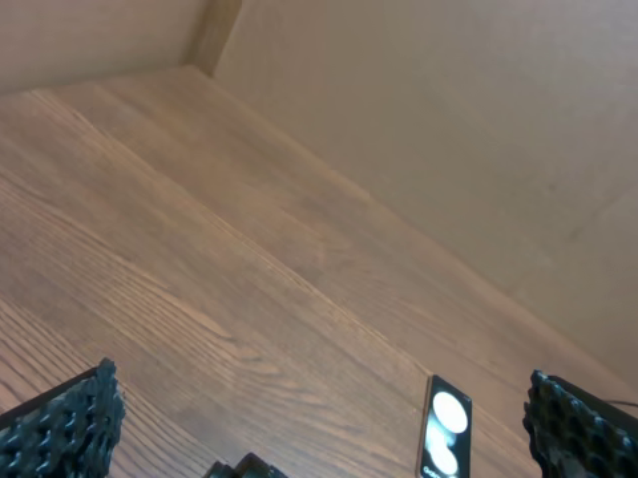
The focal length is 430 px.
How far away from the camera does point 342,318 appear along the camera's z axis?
2.022 ft

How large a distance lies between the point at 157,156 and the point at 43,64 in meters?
0.222

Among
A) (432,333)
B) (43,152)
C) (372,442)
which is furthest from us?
(432,333)

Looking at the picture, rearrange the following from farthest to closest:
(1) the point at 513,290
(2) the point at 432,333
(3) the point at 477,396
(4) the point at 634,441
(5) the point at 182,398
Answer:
(1) the point at 513,290 > (2) the point at 432,333 > (3) the point at 477,396 > (5) the point at 182,398 > (4) the point at 634,441

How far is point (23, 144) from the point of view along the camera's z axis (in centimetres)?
55.1

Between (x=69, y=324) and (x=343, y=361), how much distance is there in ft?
1.033

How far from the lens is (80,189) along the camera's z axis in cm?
54.6

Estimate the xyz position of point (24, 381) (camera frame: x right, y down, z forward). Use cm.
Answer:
(-24.8, 12.0, 36.5)

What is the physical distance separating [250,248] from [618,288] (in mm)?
747

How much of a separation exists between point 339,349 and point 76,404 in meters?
0.508

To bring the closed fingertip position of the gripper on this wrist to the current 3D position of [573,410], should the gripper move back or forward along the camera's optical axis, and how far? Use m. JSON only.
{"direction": "back", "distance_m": 0.017}

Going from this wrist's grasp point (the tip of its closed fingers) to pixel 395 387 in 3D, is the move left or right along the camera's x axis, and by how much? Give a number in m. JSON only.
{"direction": "right", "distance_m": 0.101}

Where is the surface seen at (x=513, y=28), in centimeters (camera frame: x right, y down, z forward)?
(33.9, -36.7, 74.1)

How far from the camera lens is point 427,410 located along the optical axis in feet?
1.864

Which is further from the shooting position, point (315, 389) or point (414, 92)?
point (414, 92)

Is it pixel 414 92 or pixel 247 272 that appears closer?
pixel 247 272

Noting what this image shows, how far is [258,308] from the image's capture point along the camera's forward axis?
0.551 meters

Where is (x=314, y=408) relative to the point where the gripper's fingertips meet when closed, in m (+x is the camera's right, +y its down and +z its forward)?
(-0.006, 0.158, 0.392)

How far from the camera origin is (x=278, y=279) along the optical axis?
0.608 metres

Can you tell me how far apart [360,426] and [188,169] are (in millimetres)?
453

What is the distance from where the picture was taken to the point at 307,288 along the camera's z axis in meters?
0.625

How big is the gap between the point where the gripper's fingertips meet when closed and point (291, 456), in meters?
0.388

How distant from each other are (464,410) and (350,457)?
21.6 cm

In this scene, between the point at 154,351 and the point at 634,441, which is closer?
the point at 634,441

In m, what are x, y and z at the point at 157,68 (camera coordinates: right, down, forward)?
(-0.321, -0.340, 0.863)

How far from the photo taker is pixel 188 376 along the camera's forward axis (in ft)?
1.447

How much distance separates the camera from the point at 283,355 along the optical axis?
52.0cm
